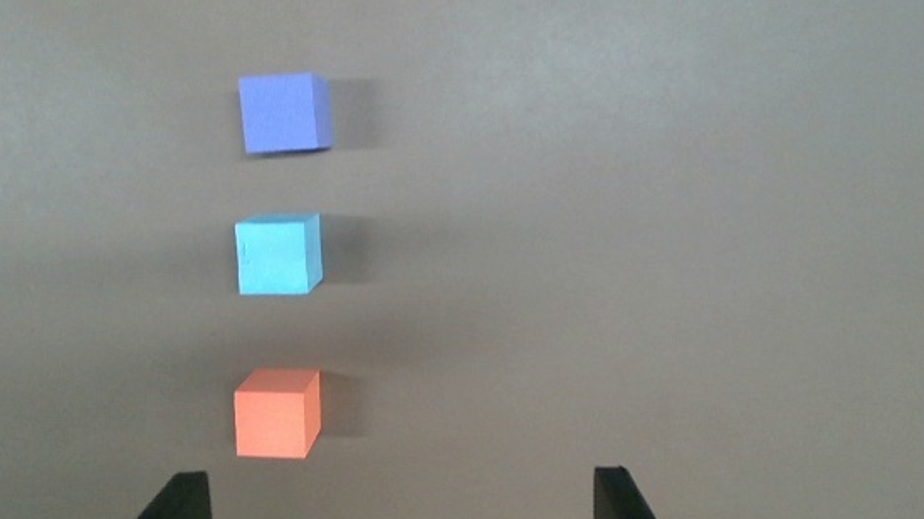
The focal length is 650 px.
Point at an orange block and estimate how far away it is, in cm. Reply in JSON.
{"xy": [276, 403], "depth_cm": 56.8}
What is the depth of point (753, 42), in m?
0.553
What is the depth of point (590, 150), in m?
0.576
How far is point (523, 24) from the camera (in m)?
0.560
